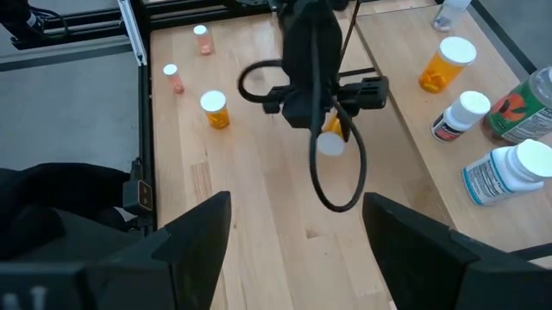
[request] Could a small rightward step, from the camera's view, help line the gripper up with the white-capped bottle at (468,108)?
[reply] yes
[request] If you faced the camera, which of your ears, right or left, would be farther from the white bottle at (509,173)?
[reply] right
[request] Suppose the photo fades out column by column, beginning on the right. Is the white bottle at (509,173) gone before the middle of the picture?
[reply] yes
